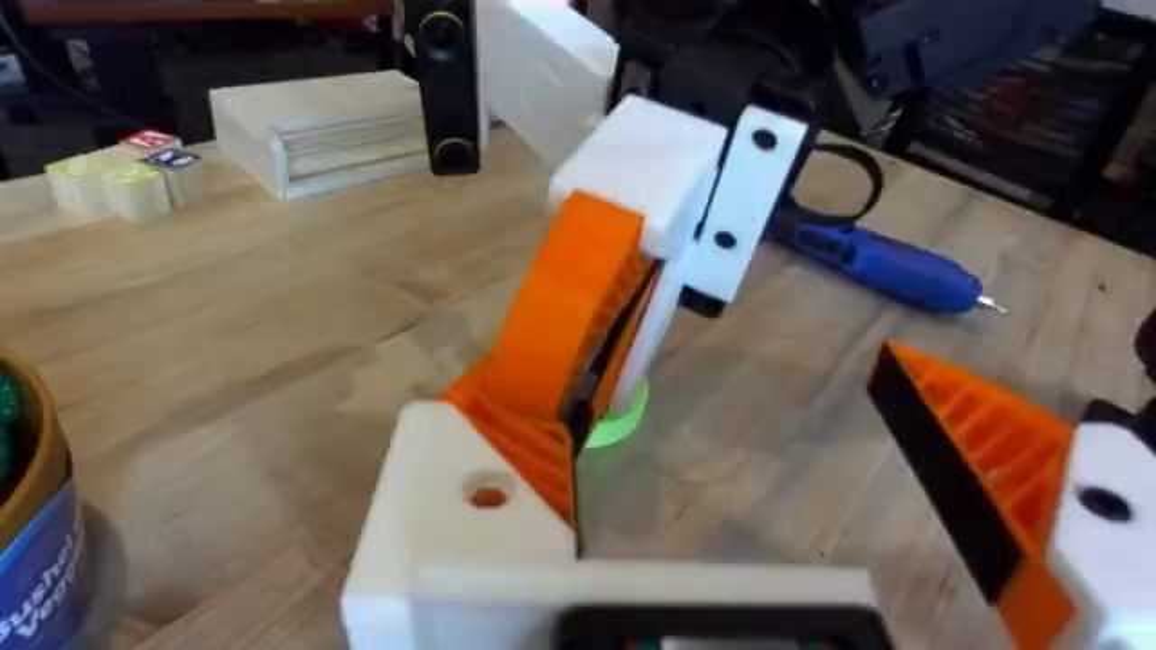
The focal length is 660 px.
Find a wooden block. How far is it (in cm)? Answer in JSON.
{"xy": [134, 186], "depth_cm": 46.8}
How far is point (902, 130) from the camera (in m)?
1.76
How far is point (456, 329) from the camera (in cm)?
43.9
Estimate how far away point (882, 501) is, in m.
0.38
